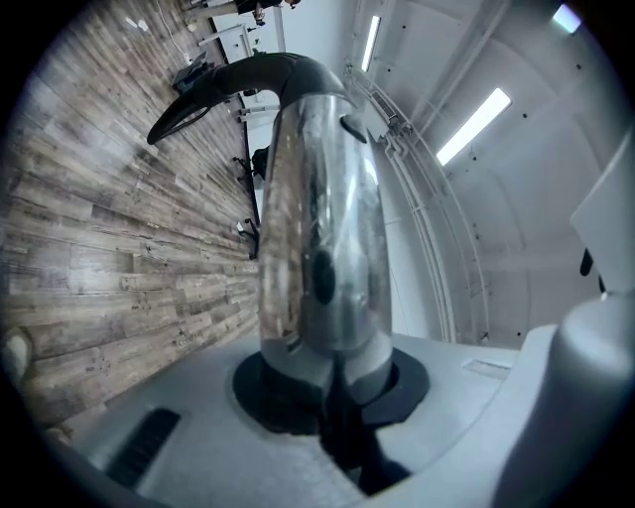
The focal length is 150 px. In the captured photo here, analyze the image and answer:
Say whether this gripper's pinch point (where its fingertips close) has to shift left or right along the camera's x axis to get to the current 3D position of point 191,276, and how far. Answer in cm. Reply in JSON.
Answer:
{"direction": "left", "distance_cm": 93.6}

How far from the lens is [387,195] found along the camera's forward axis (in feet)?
9.058

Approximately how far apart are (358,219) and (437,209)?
318.8 cm

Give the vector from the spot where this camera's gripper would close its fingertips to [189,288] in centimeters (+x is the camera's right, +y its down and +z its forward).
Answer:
(-91.2, 20.0, 69.2)

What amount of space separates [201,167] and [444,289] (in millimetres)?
3695

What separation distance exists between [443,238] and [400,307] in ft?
4.876

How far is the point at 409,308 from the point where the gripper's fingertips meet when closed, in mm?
3074

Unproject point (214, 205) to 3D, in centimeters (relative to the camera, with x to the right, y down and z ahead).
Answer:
(-115.8, -48.5, 137.5)

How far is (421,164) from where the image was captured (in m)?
2.317

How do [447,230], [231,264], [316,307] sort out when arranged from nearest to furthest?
[316,307]
[231,264]
[447,230]

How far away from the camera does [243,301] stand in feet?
4.877

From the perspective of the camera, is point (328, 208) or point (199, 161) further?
point (199, 161)

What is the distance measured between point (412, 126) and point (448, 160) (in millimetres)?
964

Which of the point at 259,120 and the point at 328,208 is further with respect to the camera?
the point at 259,120

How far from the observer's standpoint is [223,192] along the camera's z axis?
1614 millimetres

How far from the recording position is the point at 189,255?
881mm

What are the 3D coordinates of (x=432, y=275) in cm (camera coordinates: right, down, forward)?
(191.3, 42.9, 227.2)

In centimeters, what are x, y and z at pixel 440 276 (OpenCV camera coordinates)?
(197.1, 42.9, 213.2)

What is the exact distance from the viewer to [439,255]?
2.092 m

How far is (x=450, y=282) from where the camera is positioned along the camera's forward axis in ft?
7.290

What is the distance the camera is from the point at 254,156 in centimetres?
224.4

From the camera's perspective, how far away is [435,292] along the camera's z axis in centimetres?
226.5

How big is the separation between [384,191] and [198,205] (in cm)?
298.7

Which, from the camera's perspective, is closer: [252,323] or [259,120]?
[252,323]

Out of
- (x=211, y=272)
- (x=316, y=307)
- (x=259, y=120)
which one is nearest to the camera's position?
(x=316, y=307)

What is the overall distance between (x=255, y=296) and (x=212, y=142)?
2113 millimetres

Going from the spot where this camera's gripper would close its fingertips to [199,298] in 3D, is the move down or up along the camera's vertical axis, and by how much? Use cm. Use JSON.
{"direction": "down", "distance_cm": 28.8}
